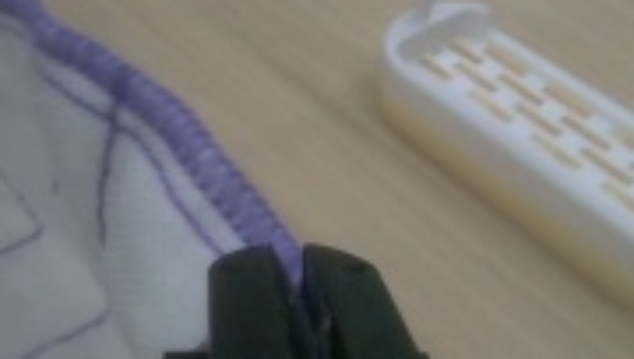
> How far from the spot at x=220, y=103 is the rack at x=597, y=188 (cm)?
About 14.6 centimeters, straight-line.
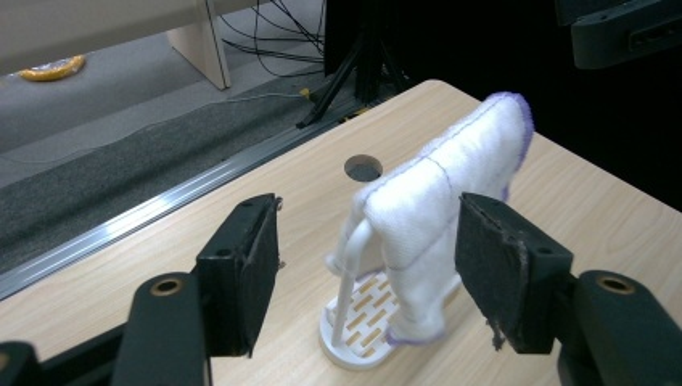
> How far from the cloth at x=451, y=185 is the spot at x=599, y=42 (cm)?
About 9.3 centimeters, straight-line.
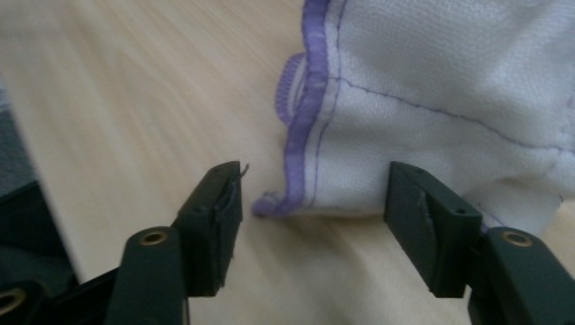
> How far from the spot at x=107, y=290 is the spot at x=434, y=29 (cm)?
About 11.3 centimeters, straight-line.
